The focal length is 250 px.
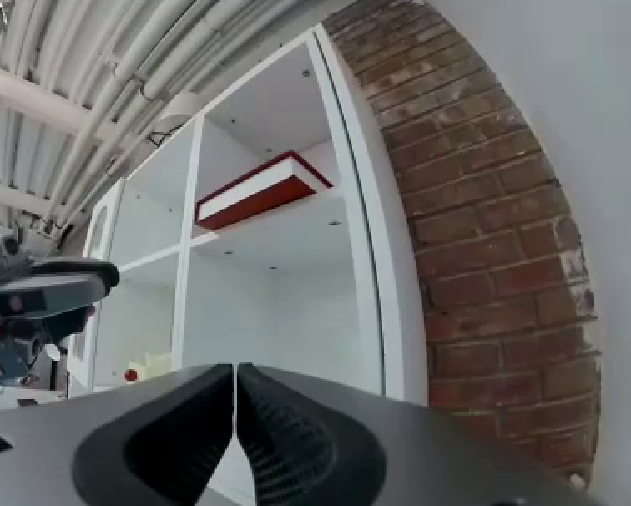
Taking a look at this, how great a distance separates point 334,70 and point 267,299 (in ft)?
1.337

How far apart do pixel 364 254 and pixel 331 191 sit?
3.02 inches

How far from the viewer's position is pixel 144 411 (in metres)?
0.051

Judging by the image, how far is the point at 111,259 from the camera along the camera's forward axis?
21.76 inches

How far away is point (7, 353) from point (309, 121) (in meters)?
0.622

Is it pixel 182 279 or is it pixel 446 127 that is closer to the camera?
pixel 182 279

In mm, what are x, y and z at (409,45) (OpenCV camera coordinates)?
(300, -557, 603)

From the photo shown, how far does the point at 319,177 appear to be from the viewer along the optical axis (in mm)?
287

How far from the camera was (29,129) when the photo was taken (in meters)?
1.082

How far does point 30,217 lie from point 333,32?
4288mm

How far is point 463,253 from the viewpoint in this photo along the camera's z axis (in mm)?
464

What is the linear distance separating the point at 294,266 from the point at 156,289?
473 mm

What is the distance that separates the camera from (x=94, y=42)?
80.2 cm

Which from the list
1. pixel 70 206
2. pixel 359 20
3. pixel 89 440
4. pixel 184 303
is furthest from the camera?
pixel 70 206

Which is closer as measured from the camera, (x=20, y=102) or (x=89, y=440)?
(x=89, y=440)

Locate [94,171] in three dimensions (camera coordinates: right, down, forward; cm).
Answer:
(-153.8, -60.4, 128.7)

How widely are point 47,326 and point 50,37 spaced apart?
1.832 metres

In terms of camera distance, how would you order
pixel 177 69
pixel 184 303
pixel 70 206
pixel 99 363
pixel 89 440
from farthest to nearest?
pixel 70 206, pixel 177 69, pixel 99 363, pixel 184 303, pixel 89 440

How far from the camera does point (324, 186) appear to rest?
11.45 inches

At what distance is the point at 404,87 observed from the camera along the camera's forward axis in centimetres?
58.8

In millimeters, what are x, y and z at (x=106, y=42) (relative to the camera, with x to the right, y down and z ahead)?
(-1060, -1210, 814)

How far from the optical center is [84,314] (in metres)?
0.164

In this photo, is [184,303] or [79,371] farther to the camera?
[79,371]
